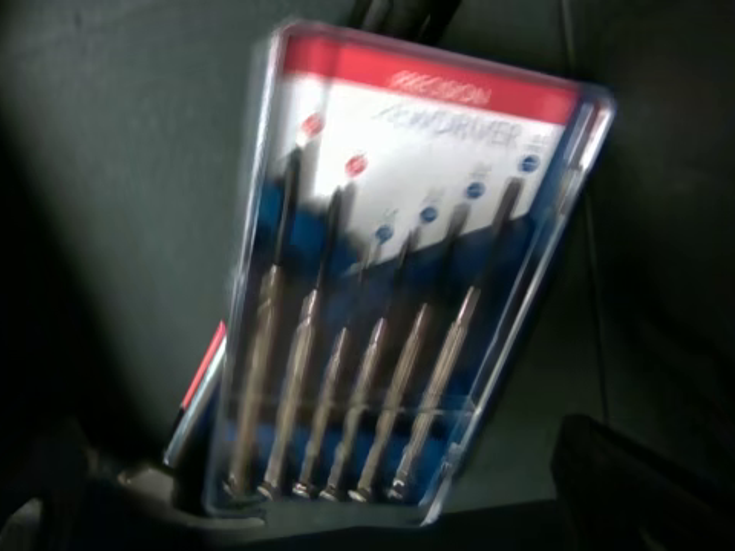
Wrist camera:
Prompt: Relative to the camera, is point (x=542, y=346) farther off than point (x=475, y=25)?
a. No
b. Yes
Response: b

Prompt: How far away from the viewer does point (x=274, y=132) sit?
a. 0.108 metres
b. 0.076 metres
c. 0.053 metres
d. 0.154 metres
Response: a

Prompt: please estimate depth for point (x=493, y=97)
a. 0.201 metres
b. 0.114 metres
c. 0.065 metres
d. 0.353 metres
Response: b

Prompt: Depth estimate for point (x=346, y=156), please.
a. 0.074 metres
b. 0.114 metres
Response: b

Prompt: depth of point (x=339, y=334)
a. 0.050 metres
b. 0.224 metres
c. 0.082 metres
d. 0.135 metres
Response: d

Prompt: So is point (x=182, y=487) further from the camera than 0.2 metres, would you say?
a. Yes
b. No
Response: b

